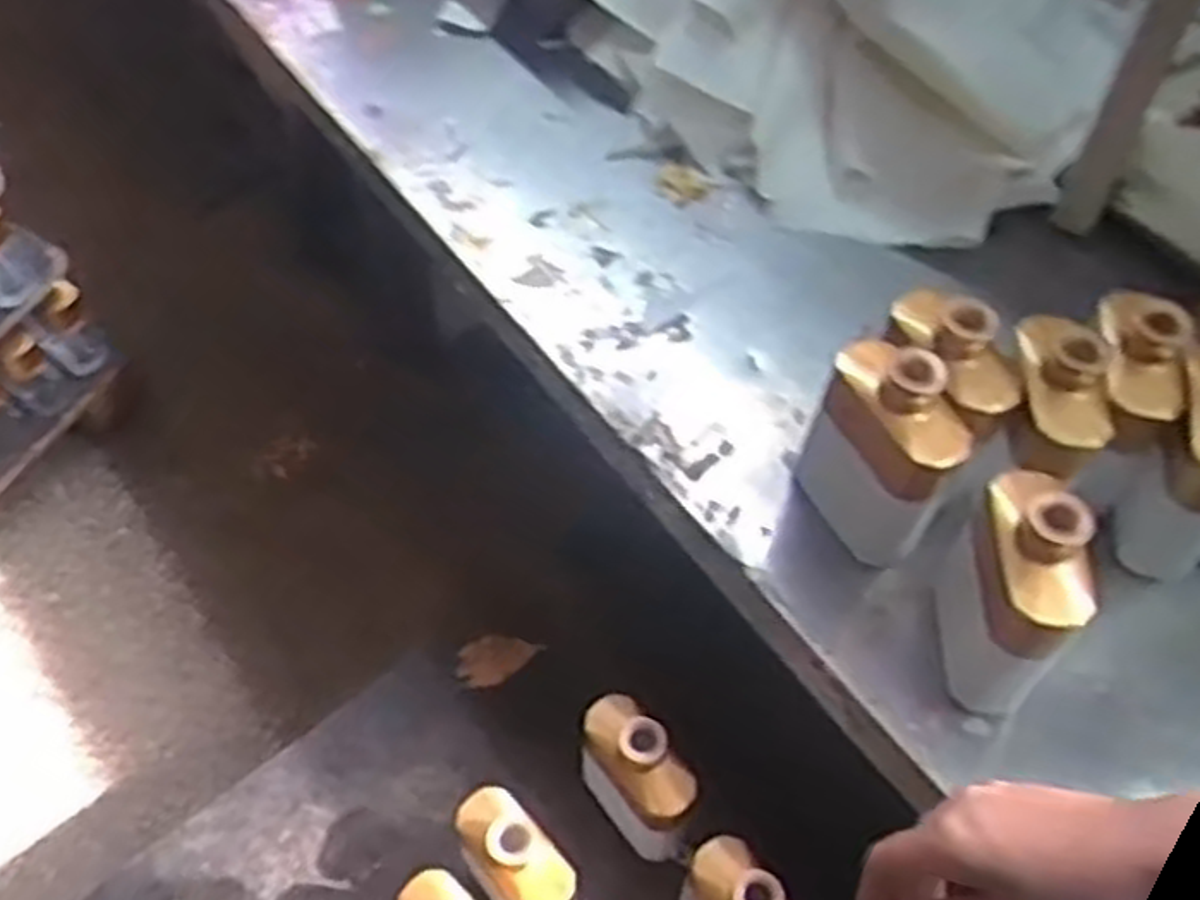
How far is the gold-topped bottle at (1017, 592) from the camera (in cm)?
77.1
